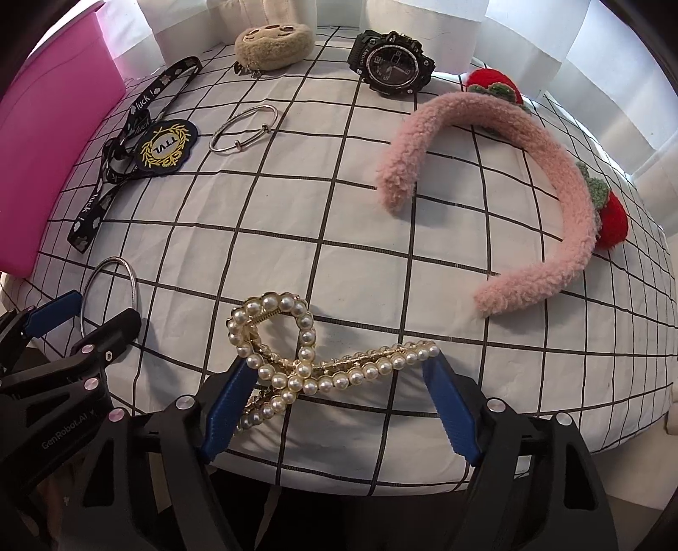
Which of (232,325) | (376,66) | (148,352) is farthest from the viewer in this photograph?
(376,66)

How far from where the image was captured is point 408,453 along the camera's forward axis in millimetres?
103

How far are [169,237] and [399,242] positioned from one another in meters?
0.135

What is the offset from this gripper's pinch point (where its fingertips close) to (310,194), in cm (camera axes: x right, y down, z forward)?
(-1.8, -8.8, 0.8)

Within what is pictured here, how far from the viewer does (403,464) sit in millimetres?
102

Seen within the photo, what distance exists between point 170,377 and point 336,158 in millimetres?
158

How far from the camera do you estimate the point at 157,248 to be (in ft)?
0.429

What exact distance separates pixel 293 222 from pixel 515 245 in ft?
0.430

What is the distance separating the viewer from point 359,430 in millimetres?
107

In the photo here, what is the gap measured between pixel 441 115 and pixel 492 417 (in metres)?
0.163

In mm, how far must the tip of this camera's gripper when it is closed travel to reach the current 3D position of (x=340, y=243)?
58

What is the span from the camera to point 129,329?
4.26 inches

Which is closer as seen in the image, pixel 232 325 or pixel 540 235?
pixel 232 325

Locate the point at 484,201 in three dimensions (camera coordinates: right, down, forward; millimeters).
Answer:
(89, -53, 137)

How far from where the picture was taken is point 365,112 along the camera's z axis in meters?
0.155

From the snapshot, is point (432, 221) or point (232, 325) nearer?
point (232, 325)

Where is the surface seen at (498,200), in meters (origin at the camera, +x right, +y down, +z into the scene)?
(0.101, -0.055, 0.138)

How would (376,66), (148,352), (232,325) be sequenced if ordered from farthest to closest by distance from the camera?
1. (376,66)
2. (148,352)
3. (232,325)

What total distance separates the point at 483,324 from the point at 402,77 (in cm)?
17.9

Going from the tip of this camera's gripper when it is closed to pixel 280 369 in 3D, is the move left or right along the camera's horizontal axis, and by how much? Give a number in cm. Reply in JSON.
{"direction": "left", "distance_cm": 2.5}

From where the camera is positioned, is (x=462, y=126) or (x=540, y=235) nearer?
(x=540, y=235)

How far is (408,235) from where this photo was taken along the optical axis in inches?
5.18

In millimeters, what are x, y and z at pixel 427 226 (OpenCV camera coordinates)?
(47, -33, 133)

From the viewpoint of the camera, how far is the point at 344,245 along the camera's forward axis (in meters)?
0.130

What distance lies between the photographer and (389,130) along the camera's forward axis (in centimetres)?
15.1

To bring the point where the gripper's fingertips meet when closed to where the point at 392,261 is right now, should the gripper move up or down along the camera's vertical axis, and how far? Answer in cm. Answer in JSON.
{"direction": "up", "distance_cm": 4.9}

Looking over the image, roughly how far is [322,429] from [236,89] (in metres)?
0.262
